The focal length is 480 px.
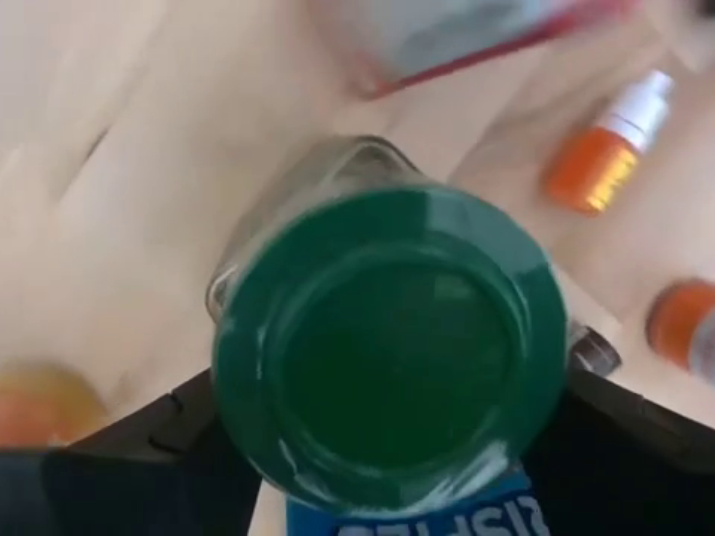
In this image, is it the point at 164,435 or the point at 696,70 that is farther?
the point at 696,70

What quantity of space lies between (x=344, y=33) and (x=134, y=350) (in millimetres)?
124

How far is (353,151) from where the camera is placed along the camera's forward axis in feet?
0.510

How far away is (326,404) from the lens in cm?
6.8

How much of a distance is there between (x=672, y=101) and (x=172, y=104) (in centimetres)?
16.7

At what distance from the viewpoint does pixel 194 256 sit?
15.8 centimetres

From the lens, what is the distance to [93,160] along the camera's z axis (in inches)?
5.75

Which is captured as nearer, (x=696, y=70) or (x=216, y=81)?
(x=216, y=81)

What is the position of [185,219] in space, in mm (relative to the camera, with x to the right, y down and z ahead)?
(-55, -15, 154)

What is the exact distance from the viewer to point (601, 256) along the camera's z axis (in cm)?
17.9

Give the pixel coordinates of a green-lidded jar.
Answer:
(388, 335)

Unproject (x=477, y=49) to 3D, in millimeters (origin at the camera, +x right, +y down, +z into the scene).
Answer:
(38, -69, 153)

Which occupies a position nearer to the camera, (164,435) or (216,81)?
(164,435)

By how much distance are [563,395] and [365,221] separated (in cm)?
4.3

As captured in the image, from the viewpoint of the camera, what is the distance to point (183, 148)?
14.9 centimetres

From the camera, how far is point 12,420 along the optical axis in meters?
0.135

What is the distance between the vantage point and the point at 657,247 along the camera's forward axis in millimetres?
181

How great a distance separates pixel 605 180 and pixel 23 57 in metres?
0.177
